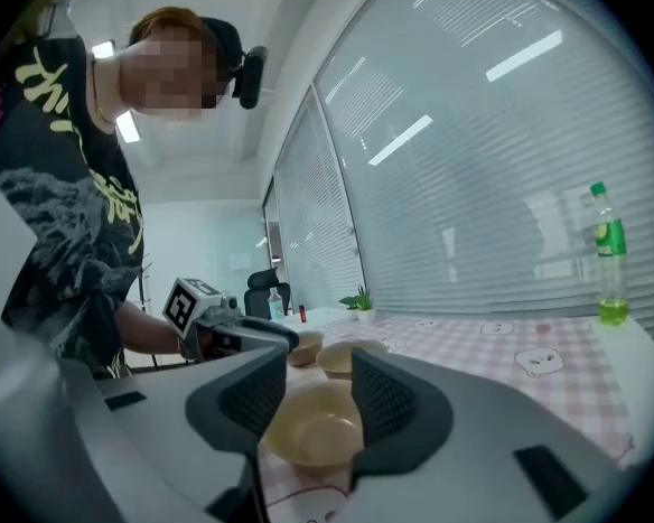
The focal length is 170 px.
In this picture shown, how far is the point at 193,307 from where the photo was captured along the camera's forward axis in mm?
180

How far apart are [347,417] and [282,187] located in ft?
5.89

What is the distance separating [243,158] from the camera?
268.9 cm

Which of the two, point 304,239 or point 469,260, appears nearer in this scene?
point 469,260

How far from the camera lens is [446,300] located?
0.46 meters

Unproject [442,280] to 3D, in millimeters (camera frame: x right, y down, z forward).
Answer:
(358, 56, 464)

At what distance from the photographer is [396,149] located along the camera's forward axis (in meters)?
0.53

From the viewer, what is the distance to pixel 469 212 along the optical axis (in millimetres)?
373

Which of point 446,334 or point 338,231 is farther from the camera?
point 338,231

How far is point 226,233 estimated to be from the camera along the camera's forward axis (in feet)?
7.61

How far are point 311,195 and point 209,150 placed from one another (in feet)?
9.04

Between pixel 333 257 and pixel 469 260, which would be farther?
pixel 333 257

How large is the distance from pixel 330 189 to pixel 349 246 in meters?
0.36

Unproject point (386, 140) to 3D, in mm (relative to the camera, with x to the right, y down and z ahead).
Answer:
(233, -465, 558)

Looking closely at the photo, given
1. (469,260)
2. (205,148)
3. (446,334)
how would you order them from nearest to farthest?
(446,334), (469,260), (205,148)

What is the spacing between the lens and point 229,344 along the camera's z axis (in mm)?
168

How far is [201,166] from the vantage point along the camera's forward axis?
7.590 ft

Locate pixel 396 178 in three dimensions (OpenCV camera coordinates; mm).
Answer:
(254, -300, 557)

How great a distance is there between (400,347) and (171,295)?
0.44 metres

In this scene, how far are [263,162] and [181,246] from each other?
68.47 inches

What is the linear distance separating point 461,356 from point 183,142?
147.97 inches

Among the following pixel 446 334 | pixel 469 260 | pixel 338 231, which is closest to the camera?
pixel 446 334

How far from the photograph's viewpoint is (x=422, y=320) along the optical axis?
1.505ft
